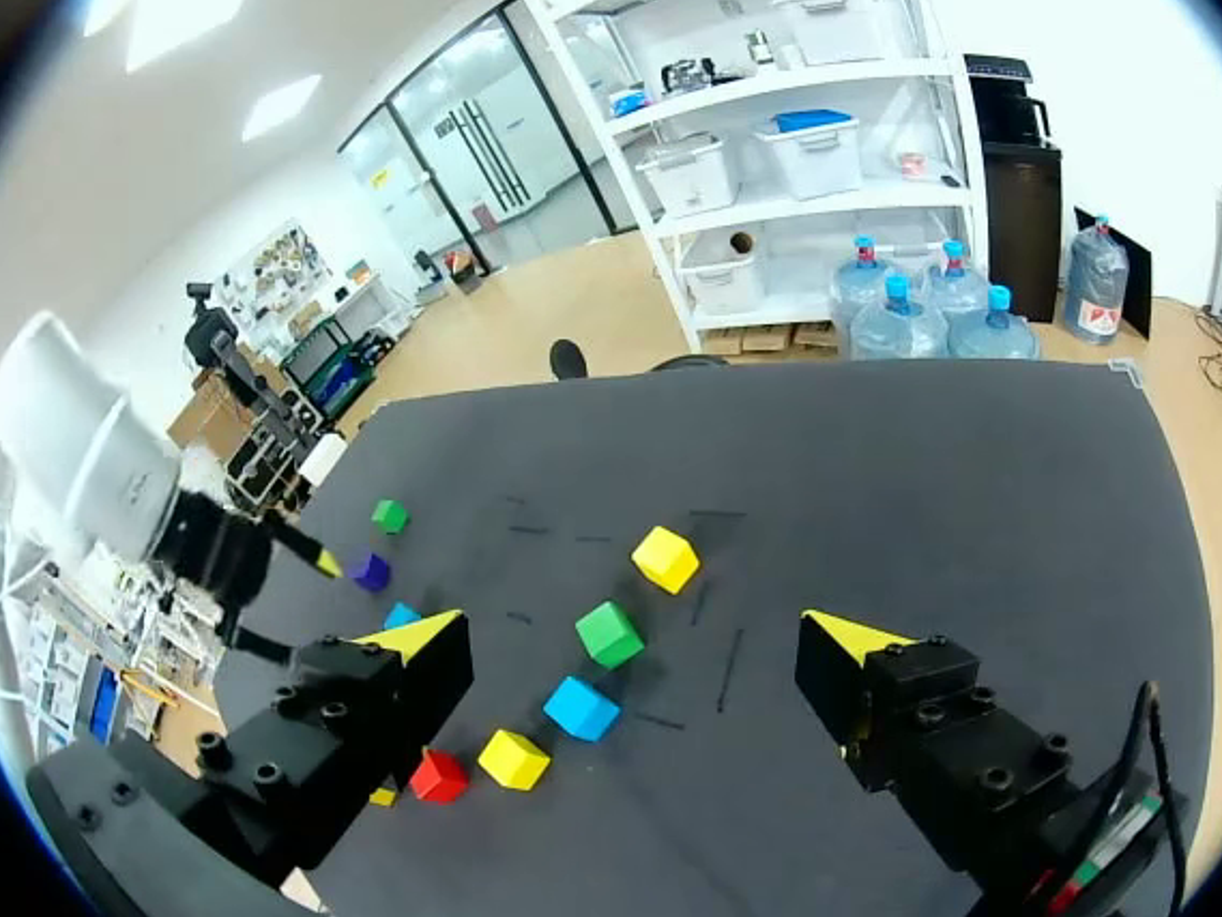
Input: Tap the blue cube @ column 576, row 705 on its right side, camera view. Does the blue cube @ column 576, row 705 end up farther or closer, relative to the small purple cube @ column 370, row 572? Format: JSON
Output: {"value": "closer"}
Input: Which fits the blank to make this false, closer to or farther from: 'the green cube @ column 608, row 636 is ___ the camera than the small purple cube @ column 370, row 572'? Format: JSON
Output: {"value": "farther from"}
Input: Packing a shelf left to right in the order shown in the photo, does the small purple cube @ column 370, row 572 go in after or before the yellow cube @ column 666, row 559? Format: JSON
Output: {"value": "before"}
Input: Would the small purple cube @ column 370, row 572 need a longer hook than the blue cube @ column 576, row 705 to pull it in to the camera? Format: JSON
Output: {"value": "yes"}
